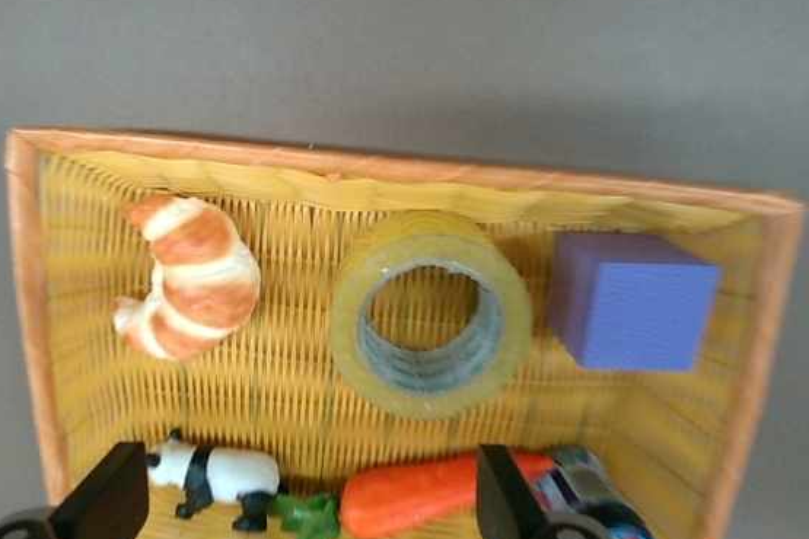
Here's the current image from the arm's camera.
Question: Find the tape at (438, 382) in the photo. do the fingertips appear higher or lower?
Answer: Lower

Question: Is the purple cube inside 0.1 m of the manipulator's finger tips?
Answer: No

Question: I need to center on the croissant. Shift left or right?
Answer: Left

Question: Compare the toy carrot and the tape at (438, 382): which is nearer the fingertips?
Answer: The tape

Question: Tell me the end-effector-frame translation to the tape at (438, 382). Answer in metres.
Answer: Right: 0.063 m, down: 0.022 m and forward: 0.167 m

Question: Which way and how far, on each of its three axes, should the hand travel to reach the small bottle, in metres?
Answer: Right: 0.151 m, down: 0.089 m and forward: 0.171 m

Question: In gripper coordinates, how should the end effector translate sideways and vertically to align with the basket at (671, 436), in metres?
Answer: Right: 0.210 m and down: 0.060 m

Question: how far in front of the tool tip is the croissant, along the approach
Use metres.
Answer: 0.142 m

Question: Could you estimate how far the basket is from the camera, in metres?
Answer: 0.346 m

